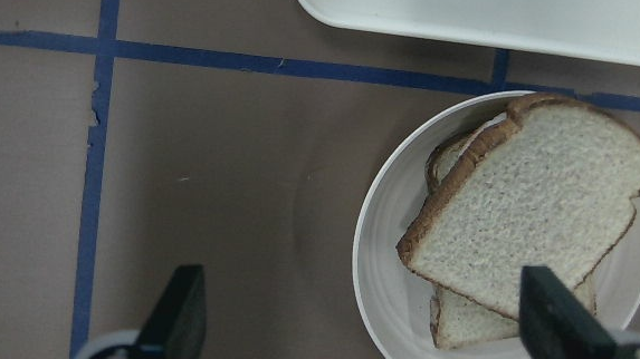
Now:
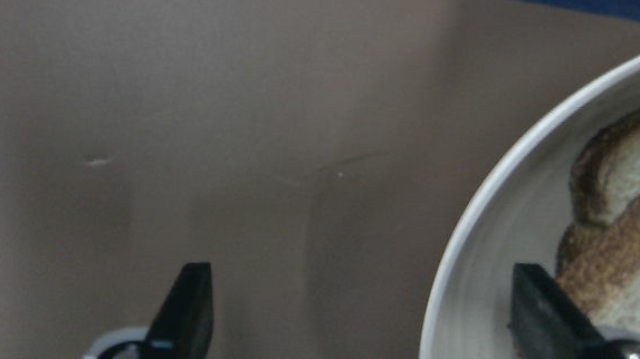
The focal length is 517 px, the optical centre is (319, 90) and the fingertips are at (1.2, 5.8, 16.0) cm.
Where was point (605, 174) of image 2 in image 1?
[435, 168]
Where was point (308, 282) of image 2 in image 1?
[294, 237]
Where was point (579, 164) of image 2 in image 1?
[427, 164]
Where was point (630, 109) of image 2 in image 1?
[448, 135]
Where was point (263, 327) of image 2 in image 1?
[270, 265]
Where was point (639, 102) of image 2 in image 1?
[453, 132]
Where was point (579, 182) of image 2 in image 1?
[428, 173]
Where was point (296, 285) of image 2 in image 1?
[288, 239]
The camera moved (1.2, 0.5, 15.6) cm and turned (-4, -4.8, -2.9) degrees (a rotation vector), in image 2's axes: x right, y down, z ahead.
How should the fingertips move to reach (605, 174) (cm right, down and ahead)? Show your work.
Match in image 1: (435, 168)
Lens distortion: small
With the camera's turn undone = (435, 168) rotated by (4, 4.8, 2.9) degrees = (477, 140)
Disparity in x = 477 - 605 = -128 px
Pixels from centre = 477 - 319 = 158 px
Depth = (focal length * move right - pixels from centre * move ahead) / disparity = (517 * 1.2 - 158 * 15.6) / (-128) = (620.4 - 2464.8) / (-128) = -1844.4 / (-128) = 14.4 cm
Right of the camera = (x - centre x) * depth / focal length = (605 - 319) * 14.4 / 517 = 8.0 cm
Down from the camera = (y - centre y) * depth / focal length = (174 - 90) * 14.4 / 517 = 2.3 cm
Offset = (right, down, depth) - fingertips = (8.0, 2.3, 14.4) - (1.2, 5.8, 16.0) = (6.8, -3.5, -1.6) cm
Between the fingers? no
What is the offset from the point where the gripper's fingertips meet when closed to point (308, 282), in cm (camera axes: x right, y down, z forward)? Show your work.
Match in image 1: (294, 237)
Lens distortion: small
With the camera's turn undone = (294, 237) rotated by (4, 4.8, 2.9) degrees = (331, 198)
Disparity in y = 198 - 282 = -84 px
Pixels from centre = 198 - 90 = 108 px
Depth = (focal length * move down - pixels from centre * move ahead) / disparity = (517 * 0.5 - 108 * 15.6) / (-84) = (258.5 - 1684.8) / (-84) = -1426.3 / (-84) = 17.0 cm
Right of the camera = (x - centre x) * depth / focal length = (308 - 319) * 17.0 / 517 = -0.4 cm
Down from the camera = (y - centre y) * depth / focal length = (282 - 90) * 17.0 / 517 = 6.3 cm
Offset = (right, down, depth) - fingertips = (-0.4, 6.3, 17.0) - (1.2, 5.8, 16.0) = (-1.6, 0.5, 1.0) cm
Between the fingers? maybe
